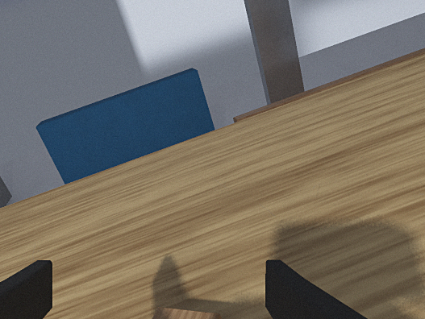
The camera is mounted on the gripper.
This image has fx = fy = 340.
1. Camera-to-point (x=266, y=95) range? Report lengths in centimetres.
172.2
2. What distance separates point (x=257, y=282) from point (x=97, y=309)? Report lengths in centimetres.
11.3
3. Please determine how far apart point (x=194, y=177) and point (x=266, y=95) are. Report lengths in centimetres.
140.9
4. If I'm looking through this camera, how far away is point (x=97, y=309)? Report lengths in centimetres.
23.3
